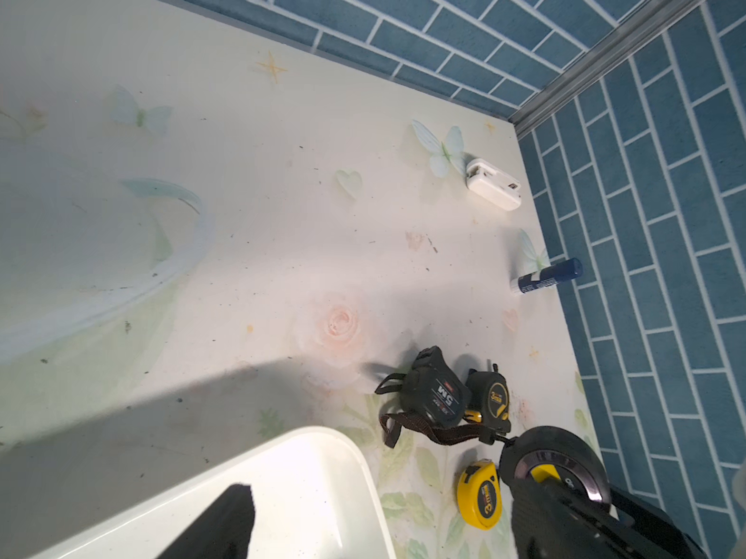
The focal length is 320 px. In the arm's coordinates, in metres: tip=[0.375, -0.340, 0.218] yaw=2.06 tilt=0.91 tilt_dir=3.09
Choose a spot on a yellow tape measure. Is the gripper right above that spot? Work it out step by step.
Yellow tape measure: at (478, 482)
Where the gripper would land: (241, 435)
Offset right in the picture ≈ 0.248 m
Offset up in the picture ≈ -0.056 m
Picture right, in the arm's axes = (cos(yaw), sin(yaw)) = (cos(2.06), sin(2.06)) = (-0.470, 0.883)
Picture up, in the arm's axes = (-sin(yaw), cos(yaw)) = (-0.883, -0.470)
Move = offset right × picture right + offset up × picture up = 0.248 × (-0.470, 0.883) + (-0.056) × (-0.883, -0.470) = (-0.067, 0.245) m
New position = tip + move = (0.375, -0.340) + (-0.067, 0.245) = (0.308, -0.095) m
Length of the move = √((-0.067)² + 0.245²) = 0.254 m
Lined up (within 0.02 m)? 0.254 ≥ 0.02, so no
